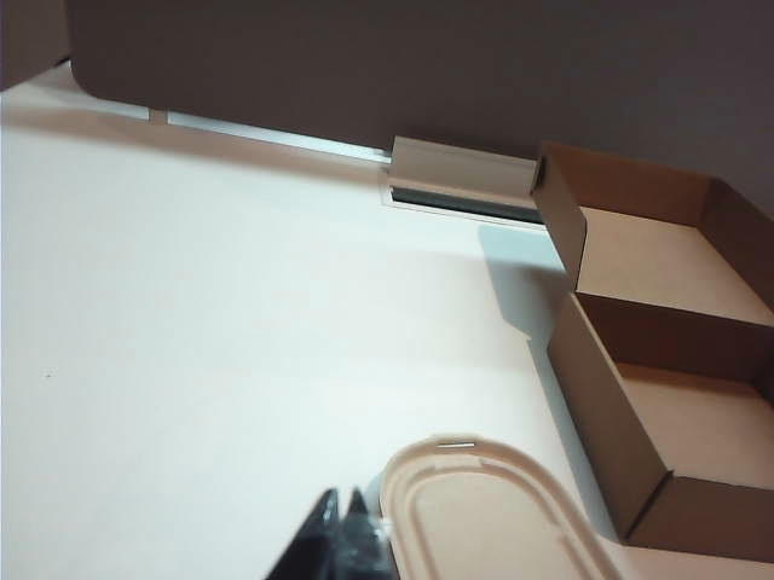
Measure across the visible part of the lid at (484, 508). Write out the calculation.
Real size ~ 11.7 cm
Edges: (382, 508), (575, 508)
Size in the image = 575 - 382 = 193 px
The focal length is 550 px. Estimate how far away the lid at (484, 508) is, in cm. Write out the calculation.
Depth = focal length * real size / size in the image = 550 * 11.7 / 193 = 33.3 cm
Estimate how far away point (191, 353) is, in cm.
38.5
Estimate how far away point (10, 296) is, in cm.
39.7
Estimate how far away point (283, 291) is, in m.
0.471
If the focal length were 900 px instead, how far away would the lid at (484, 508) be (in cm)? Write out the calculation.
Depth = focal length * real size / size in the image = 900 * 11.7 / 193 = 54.6 cm
